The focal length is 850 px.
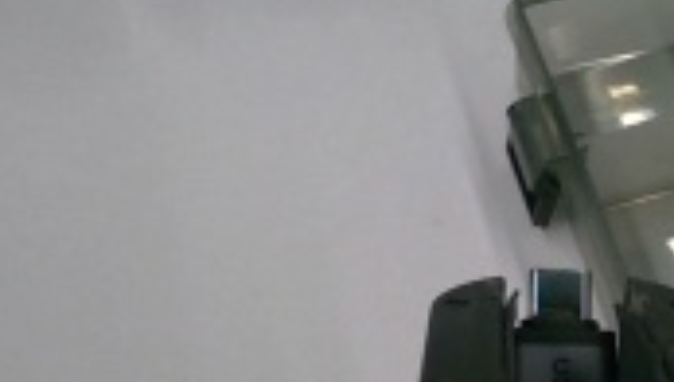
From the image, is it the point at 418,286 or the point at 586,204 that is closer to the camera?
the point at 586,204

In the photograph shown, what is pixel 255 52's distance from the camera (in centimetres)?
28.4

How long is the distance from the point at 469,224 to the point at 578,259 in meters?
0.03

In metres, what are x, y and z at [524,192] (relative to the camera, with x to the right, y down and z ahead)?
(0.052, 0.001, 0.233)

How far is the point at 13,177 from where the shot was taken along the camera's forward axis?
277 mm

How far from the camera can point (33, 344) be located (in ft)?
0.82

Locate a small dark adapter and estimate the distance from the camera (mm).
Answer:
(562, 376), 94 mm

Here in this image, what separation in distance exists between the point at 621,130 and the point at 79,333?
15.8 cm

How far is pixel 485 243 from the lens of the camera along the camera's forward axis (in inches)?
9.41

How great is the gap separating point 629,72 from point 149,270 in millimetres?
154

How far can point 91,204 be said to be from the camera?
10.54 inches

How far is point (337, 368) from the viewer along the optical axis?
230 mm

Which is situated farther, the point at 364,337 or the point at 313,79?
the point at 313,79

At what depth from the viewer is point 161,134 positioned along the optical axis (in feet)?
0.90

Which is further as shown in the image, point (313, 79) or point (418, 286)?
point (313, 79)

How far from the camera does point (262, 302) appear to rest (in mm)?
243

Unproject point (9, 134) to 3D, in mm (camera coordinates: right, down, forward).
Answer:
(-99, -16, 285)

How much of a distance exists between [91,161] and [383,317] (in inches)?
4.11
